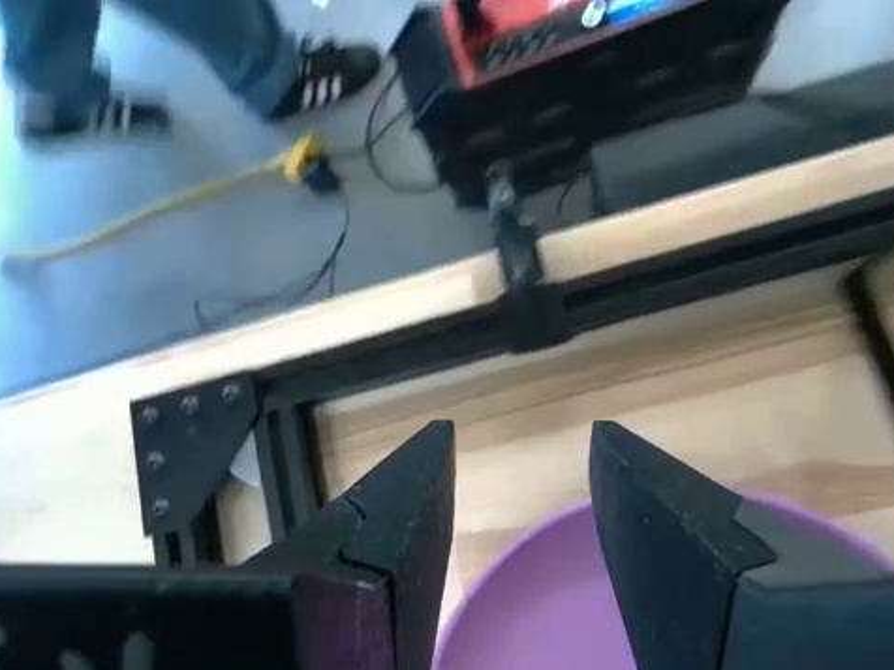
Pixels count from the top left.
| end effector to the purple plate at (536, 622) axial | 9.1 cm. |
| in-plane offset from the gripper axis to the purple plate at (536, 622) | 1.3 cm right; 13.0 cm down. |
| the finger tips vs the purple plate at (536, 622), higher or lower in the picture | Higher. |
